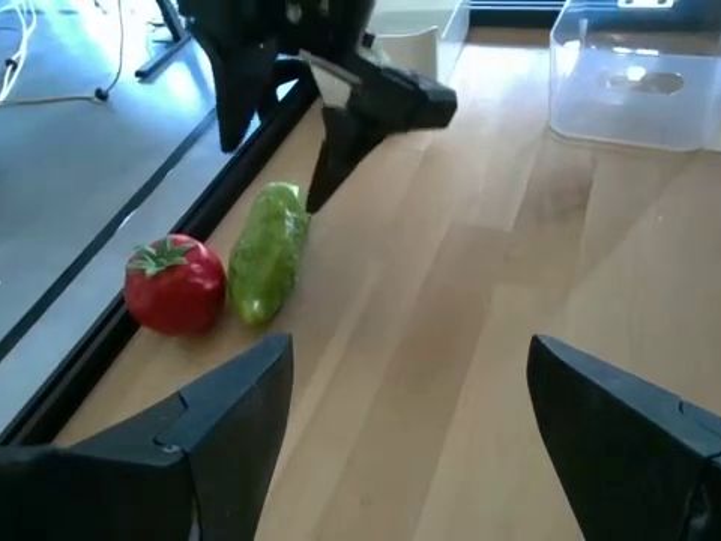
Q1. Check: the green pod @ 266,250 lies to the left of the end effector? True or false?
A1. True.

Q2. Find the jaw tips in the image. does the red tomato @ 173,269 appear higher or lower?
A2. The red tomato @ 173,269 is higher in the image.

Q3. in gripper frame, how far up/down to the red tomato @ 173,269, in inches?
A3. The gripper should go 1.9 inches down.

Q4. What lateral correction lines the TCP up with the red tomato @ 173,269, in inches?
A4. 5.3 inches left.

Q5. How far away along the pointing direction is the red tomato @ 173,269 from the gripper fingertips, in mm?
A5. The red tomato @ 173,269 is 200 millimeters ahead.

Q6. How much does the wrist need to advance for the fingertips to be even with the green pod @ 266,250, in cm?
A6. 22.5 centimeters.

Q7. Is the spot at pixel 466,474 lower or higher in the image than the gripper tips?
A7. The spot at pixel 466,474 is lower in the image.

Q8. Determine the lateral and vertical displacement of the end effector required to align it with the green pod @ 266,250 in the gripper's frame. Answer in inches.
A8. Move the gripper 3.1 inches left and 1.7 inches down.

